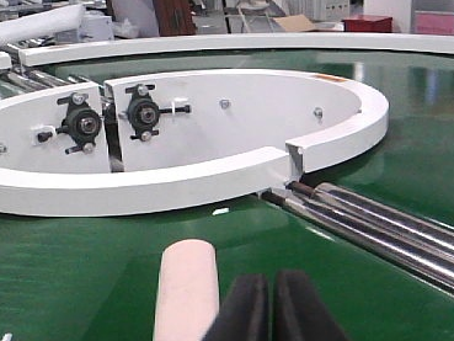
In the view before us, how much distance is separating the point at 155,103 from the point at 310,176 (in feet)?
1.630

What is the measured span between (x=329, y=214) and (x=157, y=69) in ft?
3.121

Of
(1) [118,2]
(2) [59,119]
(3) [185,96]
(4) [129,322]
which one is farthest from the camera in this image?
(1) [118,2]

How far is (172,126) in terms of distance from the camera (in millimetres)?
1168

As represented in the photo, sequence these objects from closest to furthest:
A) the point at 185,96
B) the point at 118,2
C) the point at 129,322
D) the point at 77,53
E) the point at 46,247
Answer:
the point at 129,322 → the point at 46,247 → the point at 185,96 → the point at 77,53 → the point at 118,2

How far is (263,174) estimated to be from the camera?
65.5cm

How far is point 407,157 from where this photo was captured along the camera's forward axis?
2.493ft

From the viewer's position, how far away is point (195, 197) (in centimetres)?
63.0

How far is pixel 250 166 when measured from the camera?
2.116ft

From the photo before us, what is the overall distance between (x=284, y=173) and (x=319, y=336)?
0.583 meters

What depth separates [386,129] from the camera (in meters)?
0.813

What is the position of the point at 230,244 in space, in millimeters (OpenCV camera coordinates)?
(4, 68, 559)

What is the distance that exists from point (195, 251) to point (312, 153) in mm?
305

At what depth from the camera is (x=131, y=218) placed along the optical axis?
24.53 inches

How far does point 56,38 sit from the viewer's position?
2.042m

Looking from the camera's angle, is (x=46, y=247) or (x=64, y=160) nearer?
(x=46, y=247)

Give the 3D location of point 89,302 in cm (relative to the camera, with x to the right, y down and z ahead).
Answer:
(-10.7, 10.2, 48.4)

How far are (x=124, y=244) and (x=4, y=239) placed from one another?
4.75 inches

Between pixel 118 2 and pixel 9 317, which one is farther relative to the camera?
pixel 118 2

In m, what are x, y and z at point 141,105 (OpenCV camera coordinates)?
(-0.155, -0.120, 1.130)

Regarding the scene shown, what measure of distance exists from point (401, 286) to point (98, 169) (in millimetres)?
756

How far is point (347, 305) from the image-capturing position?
44.9 centimetres

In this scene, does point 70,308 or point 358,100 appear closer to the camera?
point 70,308
